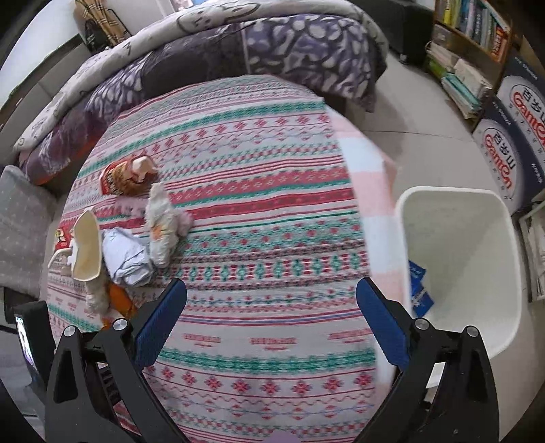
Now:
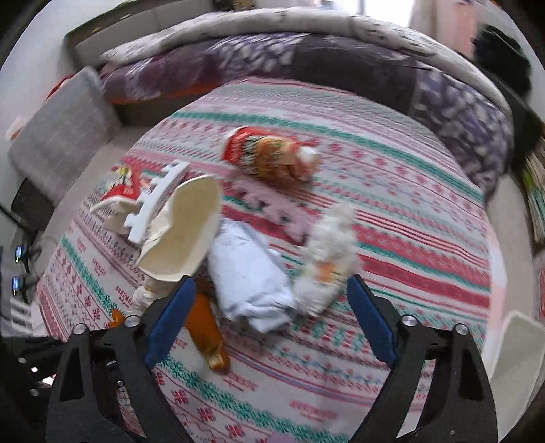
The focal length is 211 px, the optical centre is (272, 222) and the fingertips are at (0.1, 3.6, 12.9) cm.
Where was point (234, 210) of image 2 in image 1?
[121, 222]
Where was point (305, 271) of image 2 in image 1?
[150, 238]
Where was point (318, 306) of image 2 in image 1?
[161, 256]
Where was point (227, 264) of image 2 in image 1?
[108, 254]
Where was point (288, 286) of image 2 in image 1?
[143, 251]
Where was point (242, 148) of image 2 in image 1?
[107, 181]
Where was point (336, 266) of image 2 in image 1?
[161, 226]
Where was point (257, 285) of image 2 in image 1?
[122, 258]
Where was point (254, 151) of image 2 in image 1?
[112, 180]
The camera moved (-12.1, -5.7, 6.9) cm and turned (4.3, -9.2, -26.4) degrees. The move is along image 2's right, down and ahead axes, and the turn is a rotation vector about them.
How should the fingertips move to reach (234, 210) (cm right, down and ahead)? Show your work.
Match in image 1: (121, 222)
Lens distortion: too large to triangulate
Depth by eye: about 21.3 cm
Right of the camera = (x - centre x) * depth / focal length = (234 - 272) * 21.3 / 211 = -3.8 cm
Down from the camera = (y - centre y) * depth / focal length = (210 - 222) * 21.3 / 211 = -1.2 cm
From the fingertips = (right, down, depth) - fingertips = (-3.8, -1.2, 21.3) - (0.1, 3.6, 12.9) = (-3.9, -4.8, 8.4) cm
Is that point where the fingertips would close? no
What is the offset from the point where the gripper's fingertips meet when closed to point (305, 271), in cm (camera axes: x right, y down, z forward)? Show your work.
Match in image 1: (150, 238)
Lens distortion: too large to triangulate
Depth by eye: about 15.0 cm
Right of the camera = (x - centre x) * depth / focal length = (305 - 272) * 15.0 / 211 = 2.3 cm
Down from the camera = (y - centre y) * depth / focal length = (271 - 222) * 15.0 / 211 = 3.5 cm
From the fingertips = (right, down, depth) - fingertips = (2.3, 3.5, 15.0) - (0.1, 3.6, 12.9) = (2.2, -0.1, 2.1) cm
Is that point where the fingertips would close? no
